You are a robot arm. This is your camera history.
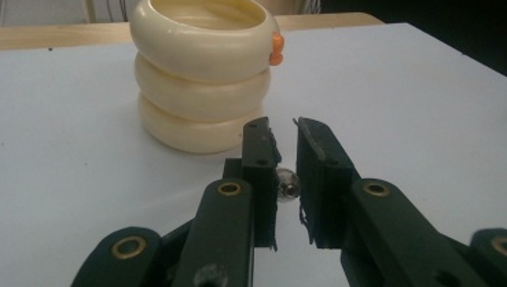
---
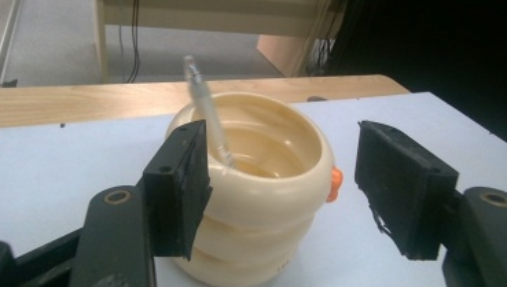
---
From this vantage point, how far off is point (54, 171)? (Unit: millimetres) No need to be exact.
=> 239
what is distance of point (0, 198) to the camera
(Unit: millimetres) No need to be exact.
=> 210
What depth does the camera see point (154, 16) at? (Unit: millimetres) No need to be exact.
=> 1332
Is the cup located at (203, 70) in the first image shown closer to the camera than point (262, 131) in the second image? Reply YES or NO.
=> YES
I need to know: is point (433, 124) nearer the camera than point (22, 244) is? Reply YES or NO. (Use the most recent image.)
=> NO
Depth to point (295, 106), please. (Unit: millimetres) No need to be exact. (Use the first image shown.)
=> 305
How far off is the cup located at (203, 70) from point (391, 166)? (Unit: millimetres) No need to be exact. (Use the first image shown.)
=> 183
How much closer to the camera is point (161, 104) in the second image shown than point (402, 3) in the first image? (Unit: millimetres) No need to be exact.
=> 784
